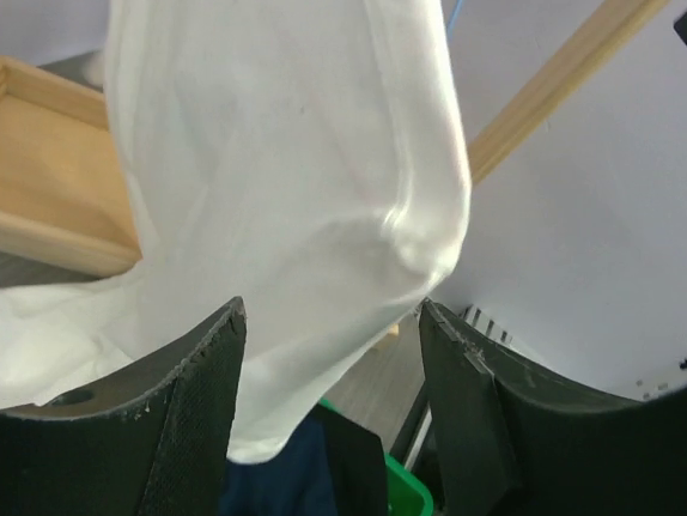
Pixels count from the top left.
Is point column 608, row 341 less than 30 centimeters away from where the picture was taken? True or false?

False.

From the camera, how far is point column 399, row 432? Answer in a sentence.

I'd estimate 61.2 centimeters.

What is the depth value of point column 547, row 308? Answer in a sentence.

Point column 547, row 308 sits about 74.8 centimeters away.

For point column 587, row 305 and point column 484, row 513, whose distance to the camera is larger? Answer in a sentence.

That would be point column 587, row 305.

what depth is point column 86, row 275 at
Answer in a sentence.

I'd say 52.9 centimeters.

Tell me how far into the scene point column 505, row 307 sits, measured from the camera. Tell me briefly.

78.3 centimeters, roughly.

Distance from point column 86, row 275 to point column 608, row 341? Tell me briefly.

~74.4 centimeters

